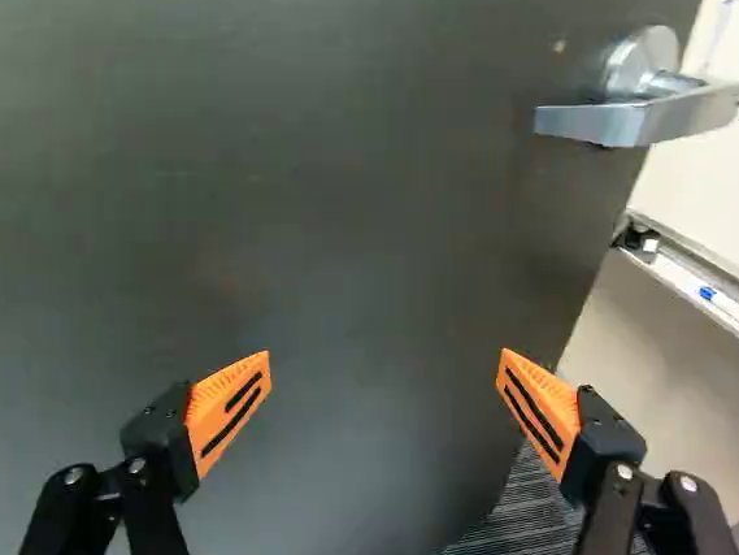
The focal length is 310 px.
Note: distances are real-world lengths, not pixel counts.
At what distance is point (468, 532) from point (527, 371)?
2.928 feet

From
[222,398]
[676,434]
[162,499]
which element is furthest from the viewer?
[676,434]

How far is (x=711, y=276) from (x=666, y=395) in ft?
1.224

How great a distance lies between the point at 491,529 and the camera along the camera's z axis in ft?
2.548

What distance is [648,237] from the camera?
0.619 m

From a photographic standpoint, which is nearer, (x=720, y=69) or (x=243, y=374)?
(x=243, y=374)

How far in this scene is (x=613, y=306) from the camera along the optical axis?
2.773 ft

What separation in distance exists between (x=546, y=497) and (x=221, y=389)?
1045mm

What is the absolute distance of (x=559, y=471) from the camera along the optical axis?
0.120 metres

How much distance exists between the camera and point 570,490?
0.113 meters

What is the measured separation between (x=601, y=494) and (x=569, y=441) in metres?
0.023

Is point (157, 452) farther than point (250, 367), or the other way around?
point (250, 367)

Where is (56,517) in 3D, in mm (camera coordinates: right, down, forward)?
(-92, 70, 85)

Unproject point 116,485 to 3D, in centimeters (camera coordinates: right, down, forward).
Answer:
(-8.4, 6.9, 10.0)

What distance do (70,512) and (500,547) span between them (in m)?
0.991

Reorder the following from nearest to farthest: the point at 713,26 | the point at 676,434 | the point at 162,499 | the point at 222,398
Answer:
1. the point at 162,499
2. the point at 222,398
3. the point at 713,26
4. the point at 676,434

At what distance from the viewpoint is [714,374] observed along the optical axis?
0.618 meters

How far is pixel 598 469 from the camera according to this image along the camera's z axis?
10.3 centimetres

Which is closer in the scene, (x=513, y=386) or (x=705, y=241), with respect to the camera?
(x=513, y=386)

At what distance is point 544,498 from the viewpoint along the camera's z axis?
82.3cm

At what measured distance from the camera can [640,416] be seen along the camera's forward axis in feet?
2.584

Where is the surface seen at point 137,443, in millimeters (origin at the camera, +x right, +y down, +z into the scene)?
(-78, 56, 102)

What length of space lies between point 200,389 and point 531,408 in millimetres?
152
